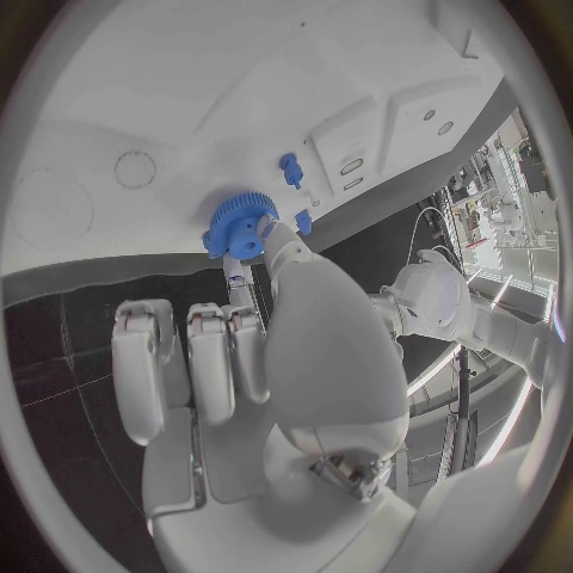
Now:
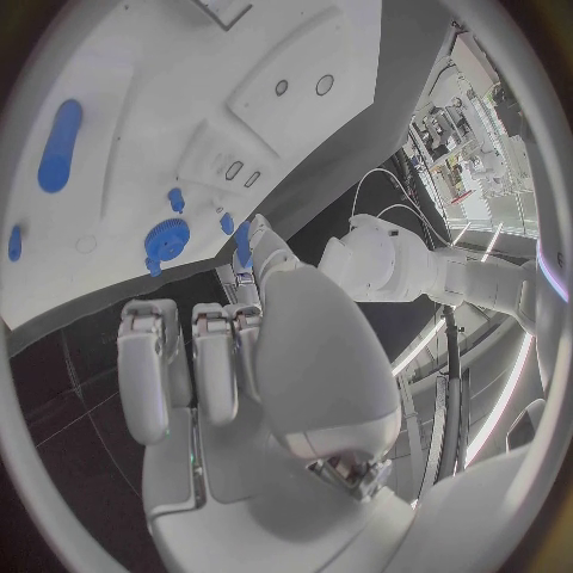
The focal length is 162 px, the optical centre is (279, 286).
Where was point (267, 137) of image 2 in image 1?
[390, 150]
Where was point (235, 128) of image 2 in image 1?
[384, 126]
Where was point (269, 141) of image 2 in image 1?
[387, 154]
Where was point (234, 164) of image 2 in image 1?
[357, 160]
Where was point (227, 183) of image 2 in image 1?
[337, 177]
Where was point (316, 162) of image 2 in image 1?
[390, 187]
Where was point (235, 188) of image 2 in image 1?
[337, 185]
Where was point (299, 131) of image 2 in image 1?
[405, 156]
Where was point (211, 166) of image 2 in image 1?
[344, 151]
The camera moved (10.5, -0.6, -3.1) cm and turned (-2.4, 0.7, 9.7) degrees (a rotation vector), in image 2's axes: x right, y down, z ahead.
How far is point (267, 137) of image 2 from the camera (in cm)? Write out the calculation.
Match in image 1: (390, 150)
Lens distortion: too large to triangulate
Depth ~ 15.0 cm
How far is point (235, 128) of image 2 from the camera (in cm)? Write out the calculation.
Match in image 1: (384, 126)
Lens distortion: too large to triangulate
Depth ~ 11.8 cm
